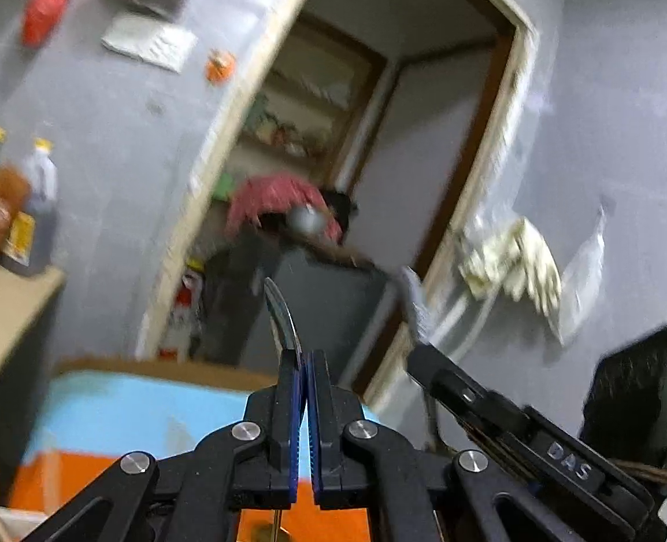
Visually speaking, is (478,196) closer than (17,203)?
No

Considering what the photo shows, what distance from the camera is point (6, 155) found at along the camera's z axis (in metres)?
0.460

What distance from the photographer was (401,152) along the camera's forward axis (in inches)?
66.70

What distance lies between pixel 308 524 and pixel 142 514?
1.233ft

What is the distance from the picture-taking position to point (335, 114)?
6.837 ft

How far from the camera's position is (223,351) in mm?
1451

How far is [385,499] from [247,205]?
6.106 feet

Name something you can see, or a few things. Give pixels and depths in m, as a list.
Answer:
- striped cloth (168,405): 0.402 m

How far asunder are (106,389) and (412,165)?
1523mm

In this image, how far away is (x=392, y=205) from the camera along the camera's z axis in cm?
164.3

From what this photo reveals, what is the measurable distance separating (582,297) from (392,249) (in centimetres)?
93.7

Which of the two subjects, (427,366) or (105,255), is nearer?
(427,366)

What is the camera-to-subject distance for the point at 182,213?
0.680 metres

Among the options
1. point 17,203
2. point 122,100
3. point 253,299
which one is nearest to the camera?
point 17,203

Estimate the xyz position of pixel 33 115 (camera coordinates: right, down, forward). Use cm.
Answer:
(-58.4, -31.2, 46.6)

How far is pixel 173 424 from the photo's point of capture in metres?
0.375

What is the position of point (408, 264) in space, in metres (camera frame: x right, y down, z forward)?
(0.305, -0.025, 1.423)

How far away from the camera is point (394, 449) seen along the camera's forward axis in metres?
0.069
